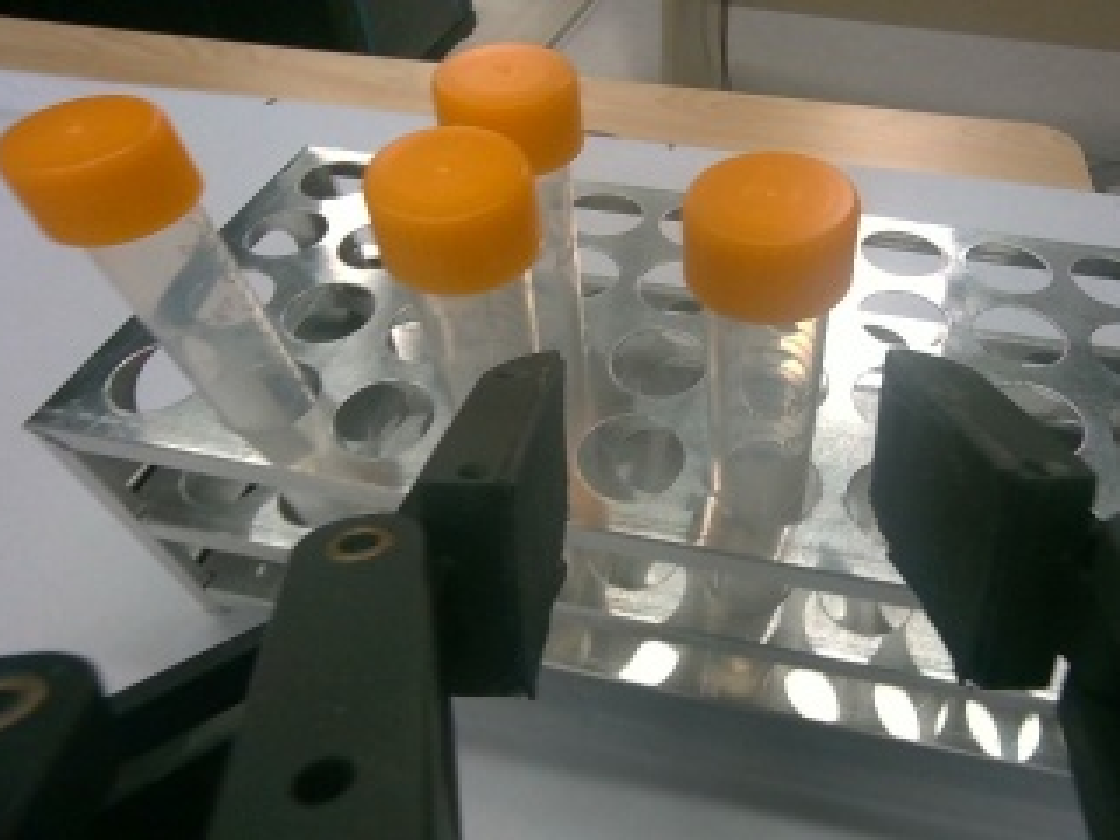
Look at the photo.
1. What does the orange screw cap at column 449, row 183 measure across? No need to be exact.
Roughly 19 millimeters.
